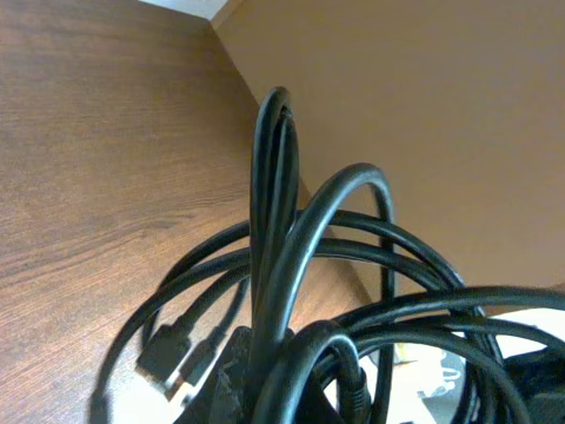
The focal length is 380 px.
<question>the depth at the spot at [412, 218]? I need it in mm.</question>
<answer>Roughly 787 mm.</answer>
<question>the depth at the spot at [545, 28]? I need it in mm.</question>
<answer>Roughly 606 mm.</answer>
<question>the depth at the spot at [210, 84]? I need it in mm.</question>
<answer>Roughly 770 mm.</answer>
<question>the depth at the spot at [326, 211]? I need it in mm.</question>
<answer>Roughly 95 mm.</answer>
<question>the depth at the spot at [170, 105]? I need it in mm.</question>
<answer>Roughly 643 mm.</answer>
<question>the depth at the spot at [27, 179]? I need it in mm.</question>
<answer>Roughly 402 mm.</answer>
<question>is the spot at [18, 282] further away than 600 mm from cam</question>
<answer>no</answer>
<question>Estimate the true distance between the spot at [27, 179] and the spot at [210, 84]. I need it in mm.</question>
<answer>That's roughly 450 mm.</answer>
